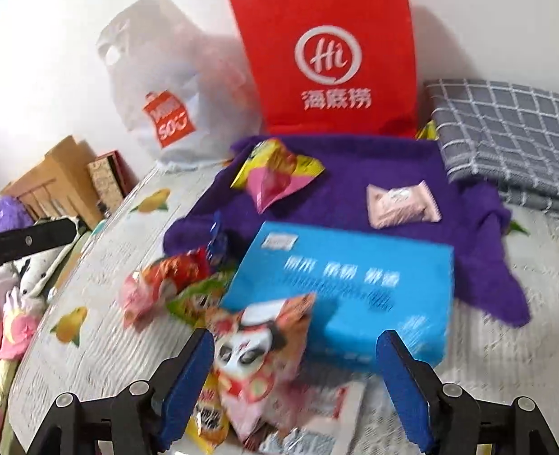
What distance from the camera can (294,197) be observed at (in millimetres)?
343

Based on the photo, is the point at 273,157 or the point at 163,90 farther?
the point at 163,90

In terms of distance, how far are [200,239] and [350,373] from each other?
206mm

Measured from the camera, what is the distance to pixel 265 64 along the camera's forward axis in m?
0.34

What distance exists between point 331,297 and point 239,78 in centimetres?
40.0

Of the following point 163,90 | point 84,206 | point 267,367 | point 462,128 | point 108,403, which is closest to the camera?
point 108,403

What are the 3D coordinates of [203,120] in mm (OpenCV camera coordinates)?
(-119, -170, 403)

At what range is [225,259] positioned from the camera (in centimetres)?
25.1

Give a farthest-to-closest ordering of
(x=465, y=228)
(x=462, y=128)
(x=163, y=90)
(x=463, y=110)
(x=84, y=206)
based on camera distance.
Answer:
(x=84, y=206) > (x=163, y=90) > (x=463, y=110) > (x=462, y=128) > (x=465, y=228)

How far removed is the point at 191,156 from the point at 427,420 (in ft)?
1.62

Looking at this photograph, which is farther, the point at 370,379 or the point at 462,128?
the point at 462,128

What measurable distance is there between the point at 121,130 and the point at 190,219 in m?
0.58

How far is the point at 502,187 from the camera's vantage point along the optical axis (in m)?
0.24

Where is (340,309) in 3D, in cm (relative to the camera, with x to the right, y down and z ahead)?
(3.7, 4.9, 16.1)

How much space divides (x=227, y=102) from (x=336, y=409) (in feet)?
1.38

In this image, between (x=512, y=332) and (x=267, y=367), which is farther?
(x=512, y=332)

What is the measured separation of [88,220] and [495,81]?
4.007 feet

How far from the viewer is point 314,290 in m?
0.17

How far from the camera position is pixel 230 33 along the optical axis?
430 mm

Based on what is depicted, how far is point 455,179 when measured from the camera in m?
0.26

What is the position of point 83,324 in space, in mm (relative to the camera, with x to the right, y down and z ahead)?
(-258, 115, 278)

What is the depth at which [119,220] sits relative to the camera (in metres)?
0.43

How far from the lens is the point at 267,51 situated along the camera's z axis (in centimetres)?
32.8
